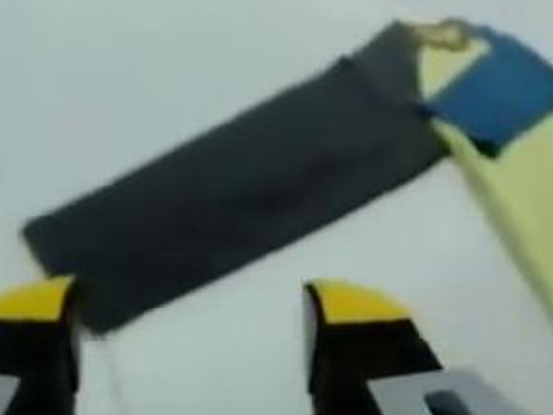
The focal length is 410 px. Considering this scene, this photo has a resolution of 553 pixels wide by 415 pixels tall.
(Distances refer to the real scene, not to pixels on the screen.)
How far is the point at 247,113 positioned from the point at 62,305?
24.8 cm

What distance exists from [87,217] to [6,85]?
0.560 feet

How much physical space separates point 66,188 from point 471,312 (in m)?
0.276

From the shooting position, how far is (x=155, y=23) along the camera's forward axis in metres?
0.382

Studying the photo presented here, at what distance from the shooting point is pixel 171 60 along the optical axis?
0.346 metres

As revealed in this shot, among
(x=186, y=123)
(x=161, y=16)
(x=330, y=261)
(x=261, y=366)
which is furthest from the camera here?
(x=161, y=16)

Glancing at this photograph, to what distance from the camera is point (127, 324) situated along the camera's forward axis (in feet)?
0.653

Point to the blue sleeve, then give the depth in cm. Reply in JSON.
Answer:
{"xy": [504, 81], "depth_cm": 42.6}

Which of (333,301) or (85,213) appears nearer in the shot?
(333,301)

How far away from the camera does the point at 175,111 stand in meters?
0.304

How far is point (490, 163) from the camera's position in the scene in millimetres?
322

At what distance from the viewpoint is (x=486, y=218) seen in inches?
11.44

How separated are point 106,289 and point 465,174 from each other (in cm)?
28.1

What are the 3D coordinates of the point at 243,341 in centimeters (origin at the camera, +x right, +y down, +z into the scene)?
(-1.4, 7.1, 20.8)

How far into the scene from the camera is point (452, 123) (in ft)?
1.134

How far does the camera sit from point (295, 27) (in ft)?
1.378

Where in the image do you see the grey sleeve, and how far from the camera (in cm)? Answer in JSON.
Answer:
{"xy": [232, 192], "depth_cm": 26.5}

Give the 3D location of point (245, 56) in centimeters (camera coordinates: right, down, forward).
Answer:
(-2.7, -14.3, 36.7)

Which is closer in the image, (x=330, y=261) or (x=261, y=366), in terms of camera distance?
(x=261, y=366)
